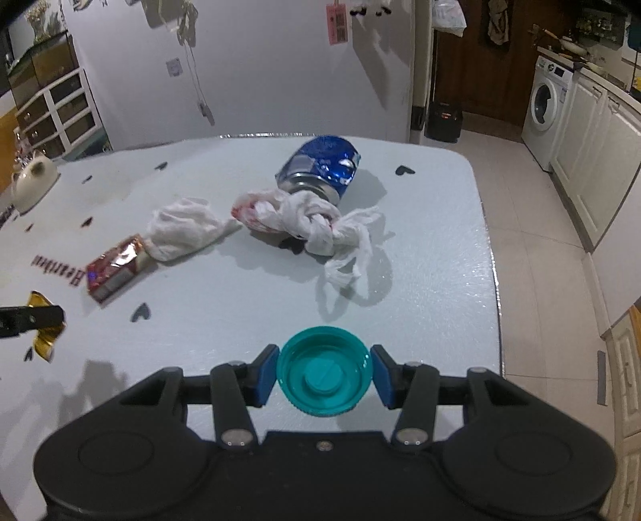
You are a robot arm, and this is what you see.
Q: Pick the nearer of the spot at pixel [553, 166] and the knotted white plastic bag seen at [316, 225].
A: The knotted white plastic bag seen at [316, 225].
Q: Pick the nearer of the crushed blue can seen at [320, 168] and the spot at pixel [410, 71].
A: The crushed blue can seen at [320, 168].
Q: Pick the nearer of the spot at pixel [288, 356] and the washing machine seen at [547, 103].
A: The spot at pixel [288, 356].
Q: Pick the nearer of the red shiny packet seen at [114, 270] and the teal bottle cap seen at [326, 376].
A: The teal bottle cap.
